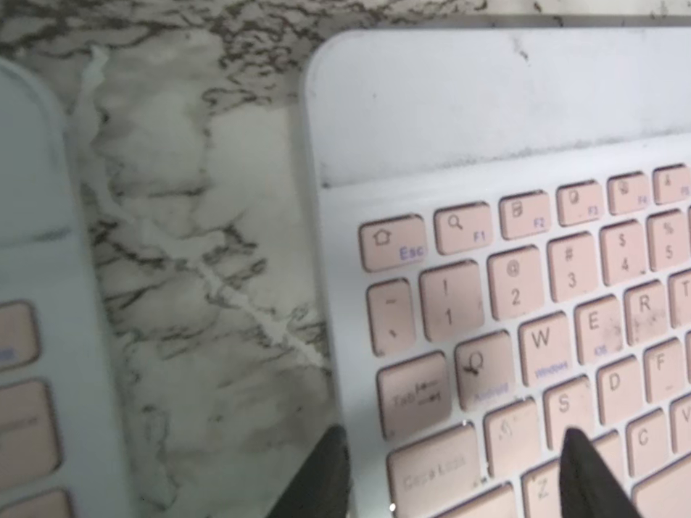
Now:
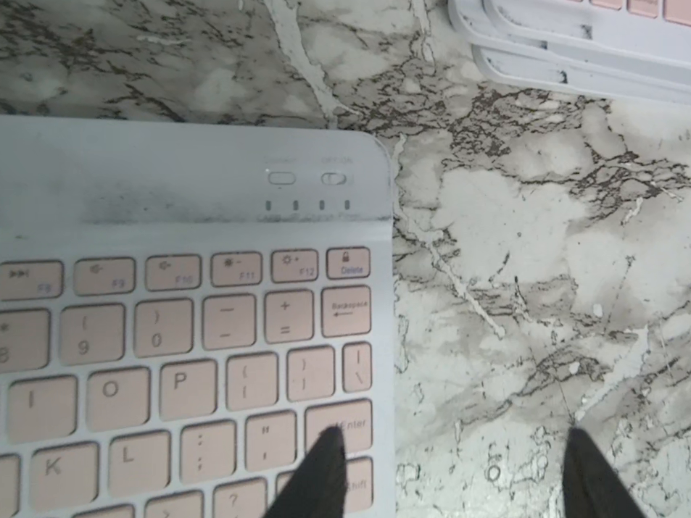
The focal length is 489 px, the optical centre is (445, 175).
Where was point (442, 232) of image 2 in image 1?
[222, 233]
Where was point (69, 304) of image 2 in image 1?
out of view
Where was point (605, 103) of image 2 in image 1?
out of view
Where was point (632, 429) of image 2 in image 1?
hidden
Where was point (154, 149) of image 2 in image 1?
out of view
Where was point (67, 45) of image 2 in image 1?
out of view
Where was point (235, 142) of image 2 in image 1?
out of view
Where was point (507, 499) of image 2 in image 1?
out of view
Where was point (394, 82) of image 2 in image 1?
out of view
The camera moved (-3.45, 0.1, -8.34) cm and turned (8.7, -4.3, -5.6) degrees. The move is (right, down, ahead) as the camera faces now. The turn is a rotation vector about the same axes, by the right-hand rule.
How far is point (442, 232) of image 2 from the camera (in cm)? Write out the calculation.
In image 1: (222, 233)
Lens distortion: small
Without the rotation = (222, 233) rotated by (-8.7, 4.3, 5.6) degrees = (252, 287)
Disparity in x = 252 − 442 = -190 px
Pixels from centre = 252 − 445 = -193 px
Depth = (focal length × move right − pixels from centre × move ahead) ÷ disparity = (489 × (-3.45) − (-193) × (-8.34)) ÷ (-190) = (-1687.05 − 1609.62) ÷ (-190) = -3296.67 ÷ (-190) = 17.4 cm
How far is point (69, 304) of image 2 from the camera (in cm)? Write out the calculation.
In image 1: out of view, so can't triangulate
Estimated depth ≈ 12.9 cm
